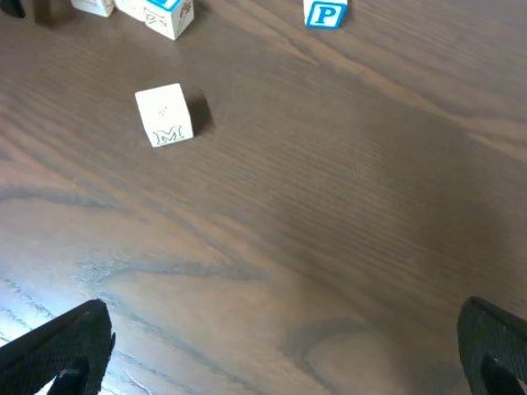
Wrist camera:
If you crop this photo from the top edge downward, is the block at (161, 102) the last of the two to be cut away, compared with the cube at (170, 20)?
Yes.
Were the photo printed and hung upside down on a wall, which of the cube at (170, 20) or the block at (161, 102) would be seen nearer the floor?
The cube.
